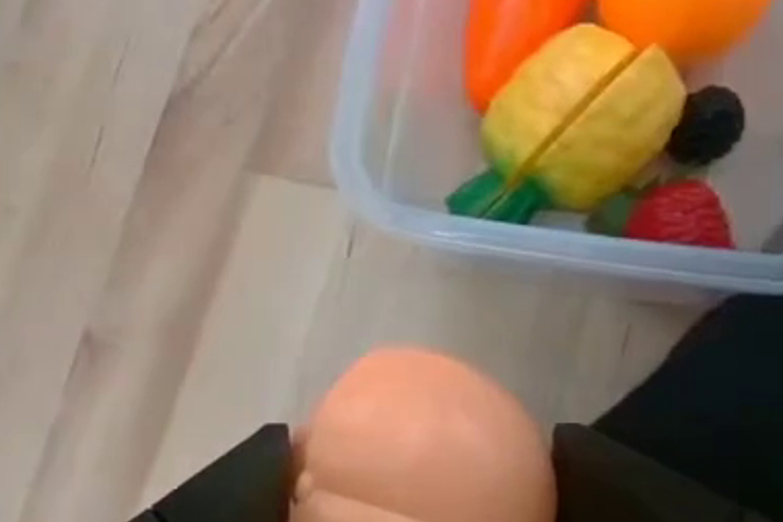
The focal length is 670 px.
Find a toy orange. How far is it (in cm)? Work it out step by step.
Position in the image: (689, 5)
Endpoints: (600, 13), (765, 13)
Apparent size = 765 - 600 = 165 px
Actual size ≈ 4.8 cm
Depth = focal length × actual size / apparent size = 670 × 4.8 / 165 = 19.5 cm
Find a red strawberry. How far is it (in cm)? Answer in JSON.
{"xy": [678, 217], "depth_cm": 19.3}
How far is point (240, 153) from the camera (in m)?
0.27
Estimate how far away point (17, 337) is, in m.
0.28
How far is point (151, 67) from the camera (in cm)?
28.6
